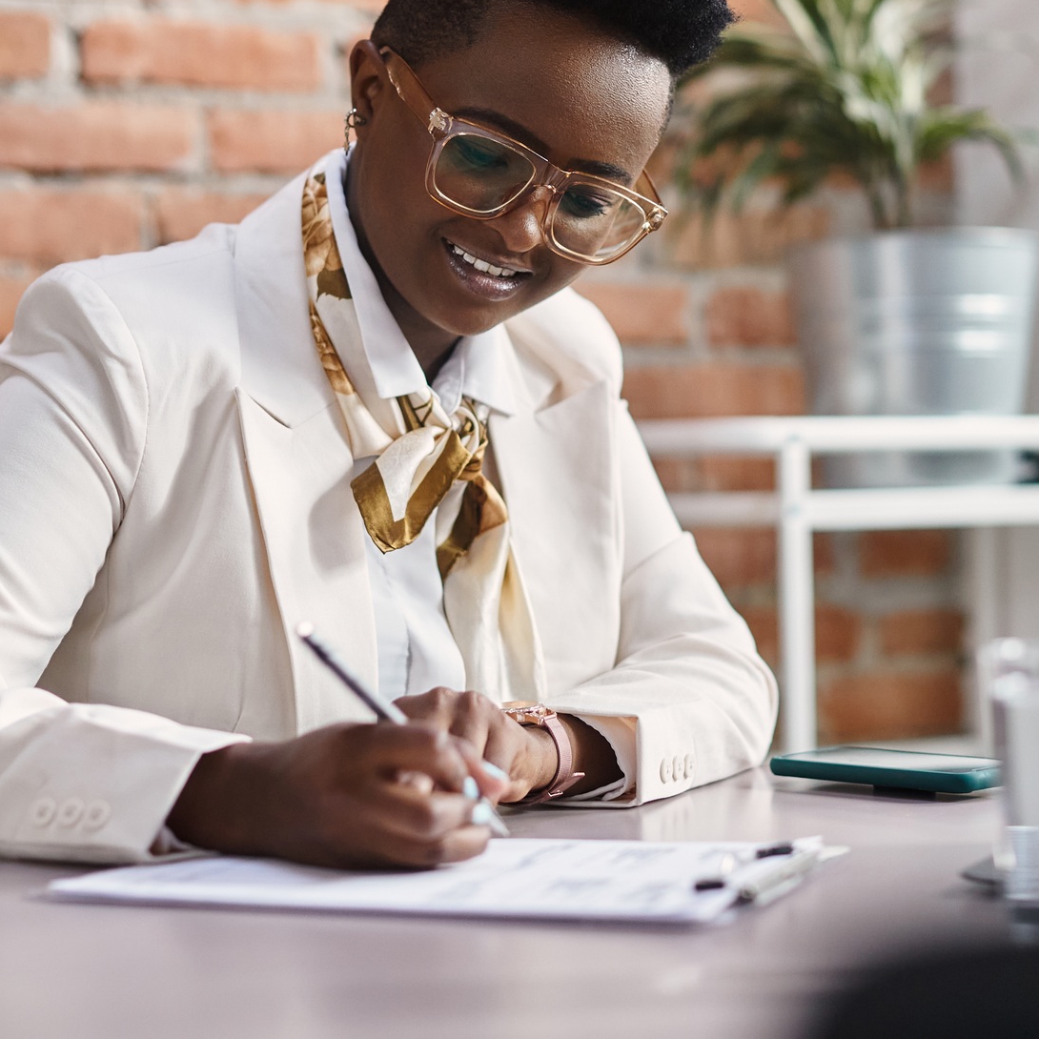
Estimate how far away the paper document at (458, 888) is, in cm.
78.6
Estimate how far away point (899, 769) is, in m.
1.108
